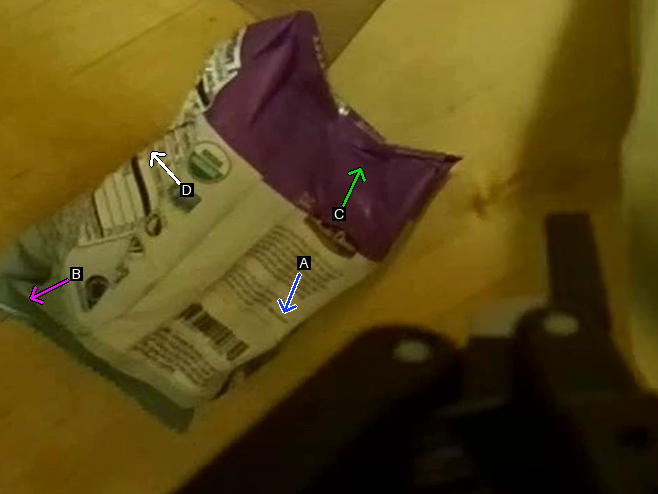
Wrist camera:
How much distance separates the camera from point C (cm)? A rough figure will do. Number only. 32
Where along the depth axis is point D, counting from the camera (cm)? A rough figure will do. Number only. 33
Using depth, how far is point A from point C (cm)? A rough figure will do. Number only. 5
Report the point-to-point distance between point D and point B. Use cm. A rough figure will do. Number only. 6
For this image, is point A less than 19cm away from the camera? No.
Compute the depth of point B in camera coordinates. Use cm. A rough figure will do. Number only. 34
